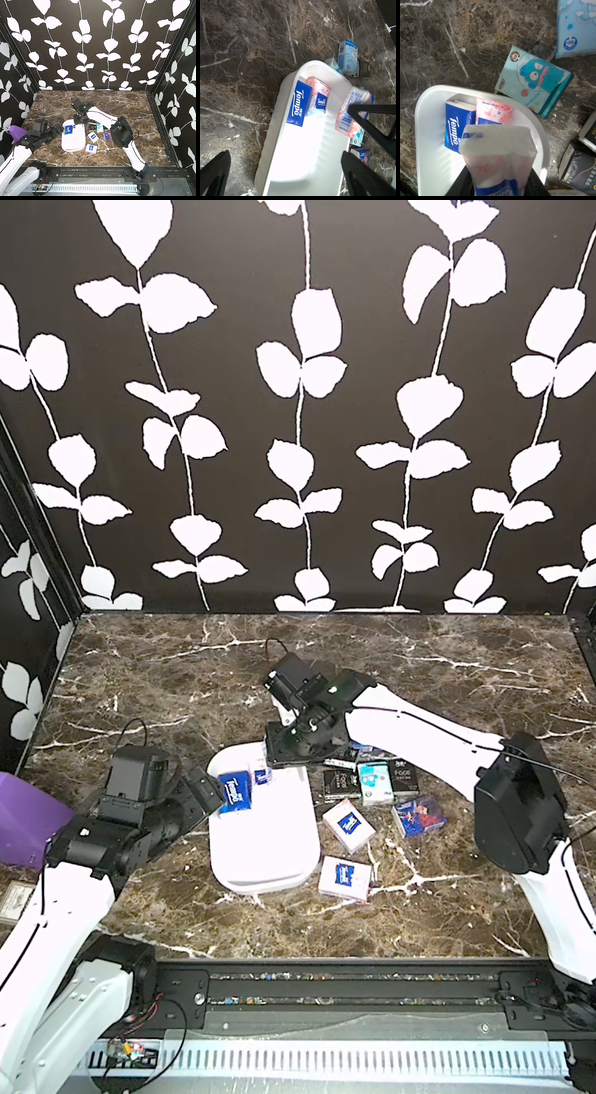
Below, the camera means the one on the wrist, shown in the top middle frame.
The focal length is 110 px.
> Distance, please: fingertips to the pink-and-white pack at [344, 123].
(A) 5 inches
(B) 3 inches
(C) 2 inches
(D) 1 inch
(A)
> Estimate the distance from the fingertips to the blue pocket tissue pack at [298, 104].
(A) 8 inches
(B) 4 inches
(B)
